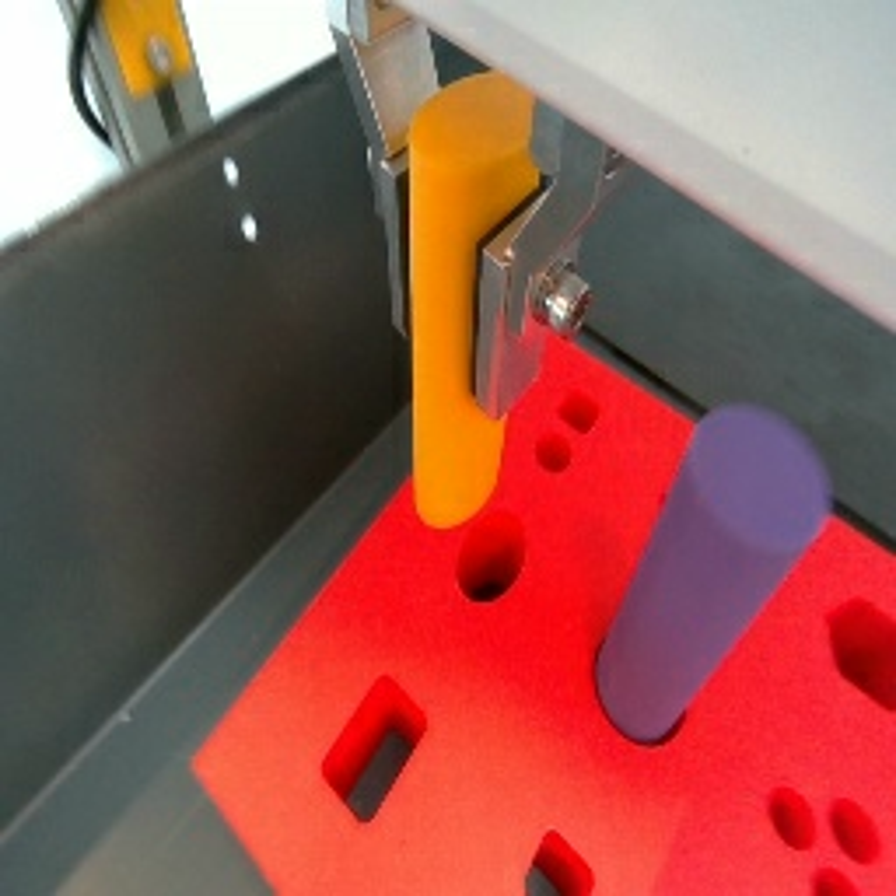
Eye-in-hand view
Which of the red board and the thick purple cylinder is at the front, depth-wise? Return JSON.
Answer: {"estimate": "thick purple cylinder"}
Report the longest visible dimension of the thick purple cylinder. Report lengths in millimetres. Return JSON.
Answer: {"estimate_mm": 104}
